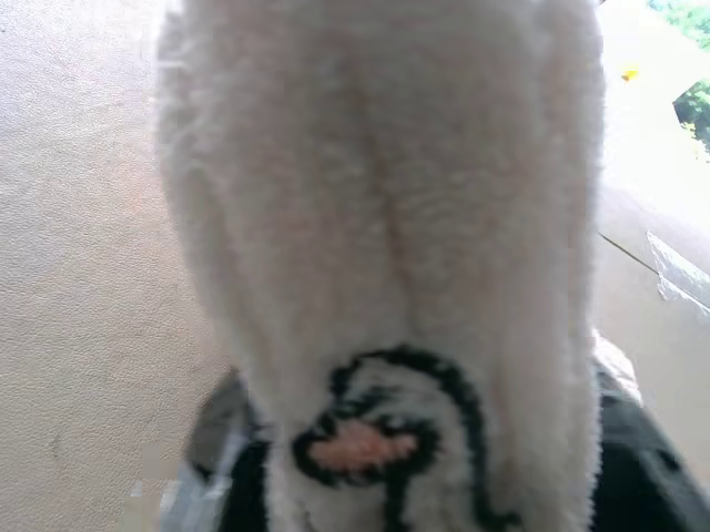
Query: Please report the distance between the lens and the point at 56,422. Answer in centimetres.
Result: about 7.8cm
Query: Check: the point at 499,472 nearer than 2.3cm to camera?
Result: no
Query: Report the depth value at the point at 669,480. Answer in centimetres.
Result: about 5.6cm
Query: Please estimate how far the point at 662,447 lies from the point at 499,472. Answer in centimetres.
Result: about 2.2cm
